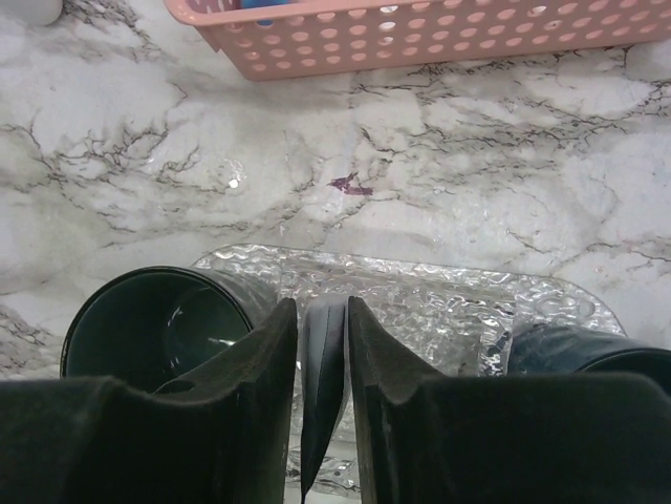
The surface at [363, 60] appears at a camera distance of 244 millimetres.
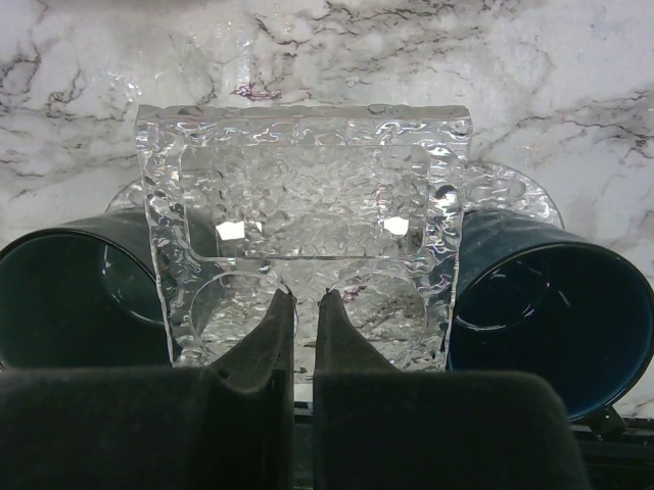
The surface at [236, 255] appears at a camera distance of 135 millimetres.
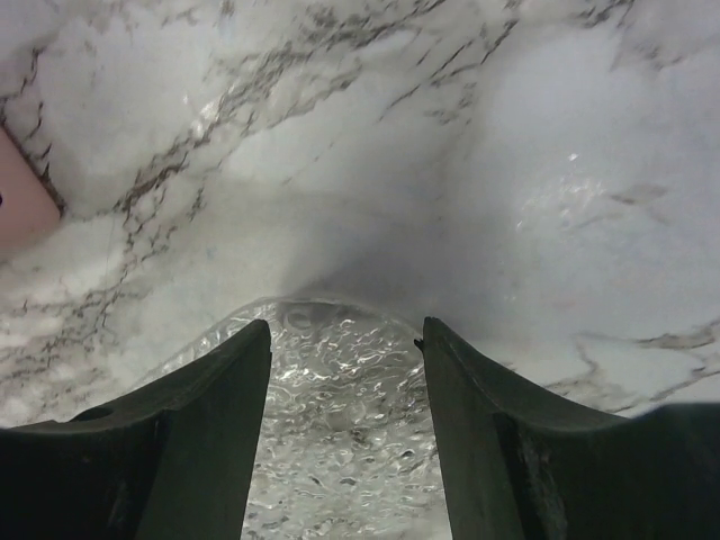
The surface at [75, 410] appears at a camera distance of 200 millimetres.
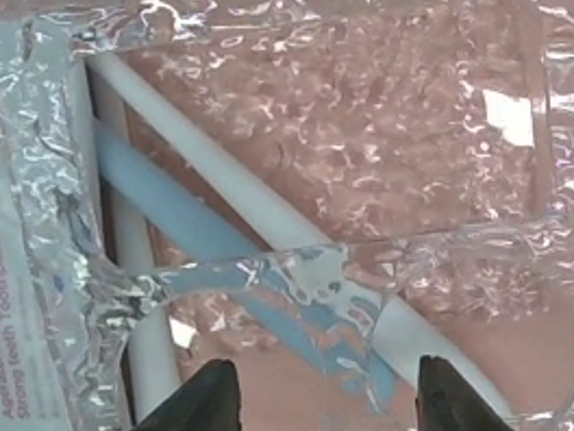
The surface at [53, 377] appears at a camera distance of 203 millimetres.
